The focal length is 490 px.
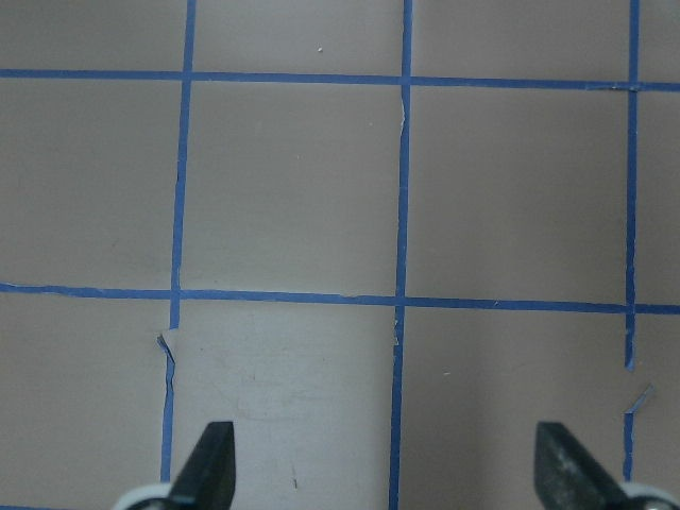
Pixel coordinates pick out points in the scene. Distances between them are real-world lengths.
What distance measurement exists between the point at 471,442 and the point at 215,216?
0.362 meters

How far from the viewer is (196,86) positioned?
1.764ft

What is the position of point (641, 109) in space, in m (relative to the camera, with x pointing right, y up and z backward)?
(0.318, 0.155, -0.525)

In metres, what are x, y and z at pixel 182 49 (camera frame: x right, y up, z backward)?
(-0.179, 0.225, -0.540)

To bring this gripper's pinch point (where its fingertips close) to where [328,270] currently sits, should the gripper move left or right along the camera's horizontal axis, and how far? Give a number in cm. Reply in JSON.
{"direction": "left", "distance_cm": 2.9}

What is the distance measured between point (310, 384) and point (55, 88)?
16.87 inches

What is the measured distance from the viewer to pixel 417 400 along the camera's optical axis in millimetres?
517

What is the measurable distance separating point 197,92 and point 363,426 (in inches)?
15.82

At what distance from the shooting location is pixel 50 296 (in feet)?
1.741

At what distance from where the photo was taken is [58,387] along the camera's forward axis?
20.71 inches

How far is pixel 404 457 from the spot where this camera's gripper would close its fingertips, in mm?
390

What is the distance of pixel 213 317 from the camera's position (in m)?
0.526

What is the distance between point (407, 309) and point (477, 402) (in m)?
0.121

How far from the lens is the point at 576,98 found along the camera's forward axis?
52.7 cm

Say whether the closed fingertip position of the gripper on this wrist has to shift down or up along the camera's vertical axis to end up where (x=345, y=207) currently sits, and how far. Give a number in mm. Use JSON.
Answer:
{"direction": "up", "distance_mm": 108}

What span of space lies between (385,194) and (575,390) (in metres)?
0.287

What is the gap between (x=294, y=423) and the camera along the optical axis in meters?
0.519

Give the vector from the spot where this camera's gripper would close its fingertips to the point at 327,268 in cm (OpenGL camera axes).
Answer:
(-3.0, 4.3, -36.5)

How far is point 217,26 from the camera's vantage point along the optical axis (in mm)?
540

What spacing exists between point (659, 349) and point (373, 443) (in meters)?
0.316

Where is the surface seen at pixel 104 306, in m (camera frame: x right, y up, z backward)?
(-0.259, -0.057, -0.529)

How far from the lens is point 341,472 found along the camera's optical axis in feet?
1.692
